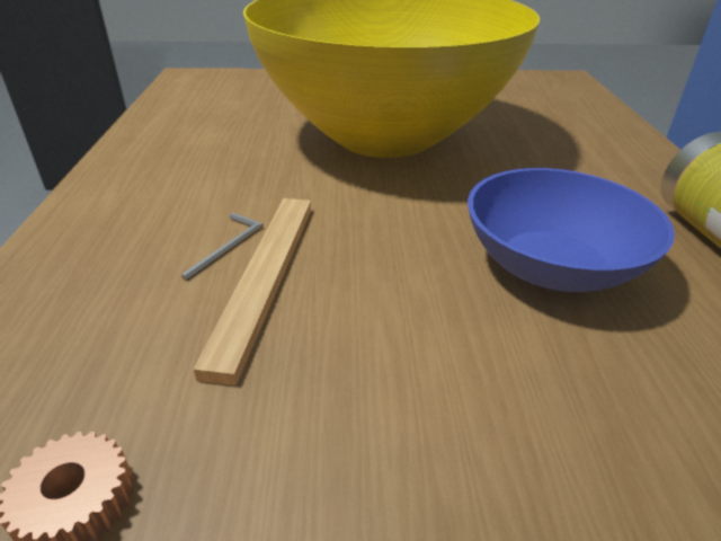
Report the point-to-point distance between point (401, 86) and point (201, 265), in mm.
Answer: 181 mm
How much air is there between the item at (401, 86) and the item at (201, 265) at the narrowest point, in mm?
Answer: 103 mm
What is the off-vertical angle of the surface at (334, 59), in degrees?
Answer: 7°
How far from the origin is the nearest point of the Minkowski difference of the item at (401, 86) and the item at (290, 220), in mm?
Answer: 70 mm
